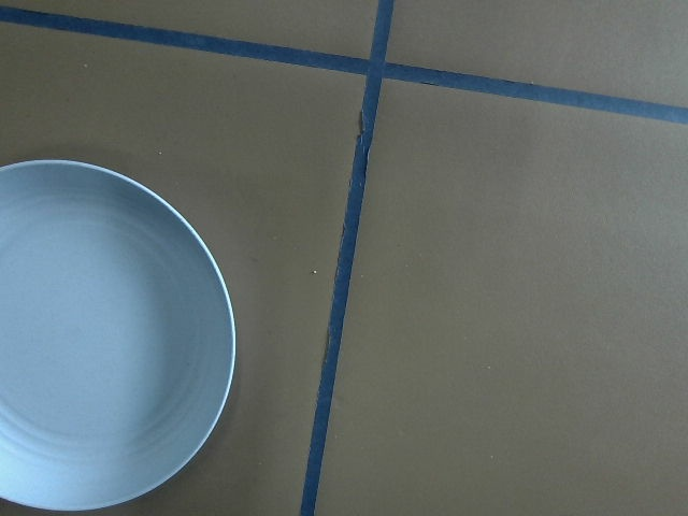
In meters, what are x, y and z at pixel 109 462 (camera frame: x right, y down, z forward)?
(-0.160, 0.140, 0.335)

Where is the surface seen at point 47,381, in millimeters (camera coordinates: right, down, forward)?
(-203, 85, 338)

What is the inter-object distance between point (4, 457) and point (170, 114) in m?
0.25

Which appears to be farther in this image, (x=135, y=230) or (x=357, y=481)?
(x=357, y=481)

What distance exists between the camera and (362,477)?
1.151ft

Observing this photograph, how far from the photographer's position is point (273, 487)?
35.2cm

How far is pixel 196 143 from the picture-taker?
1.092 feet

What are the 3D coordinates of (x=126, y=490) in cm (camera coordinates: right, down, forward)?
(-14.5, 15.5, 32.7)

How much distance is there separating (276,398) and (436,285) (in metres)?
0.14

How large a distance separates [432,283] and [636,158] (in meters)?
0.16

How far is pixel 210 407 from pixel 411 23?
0.29 m

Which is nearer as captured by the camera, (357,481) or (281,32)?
(281,32)

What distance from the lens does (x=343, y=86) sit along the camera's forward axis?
330 millimetres

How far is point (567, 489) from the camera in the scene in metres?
0.35

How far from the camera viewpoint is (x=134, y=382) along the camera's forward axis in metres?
0.34

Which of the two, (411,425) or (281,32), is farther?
(411,425)

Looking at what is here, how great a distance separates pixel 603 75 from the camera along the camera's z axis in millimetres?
329

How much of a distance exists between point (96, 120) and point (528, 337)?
327 millimetres

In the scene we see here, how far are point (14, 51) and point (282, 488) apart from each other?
1.145 ft

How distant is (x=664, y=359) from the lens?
344mm

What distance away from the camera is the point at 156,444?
0.34m
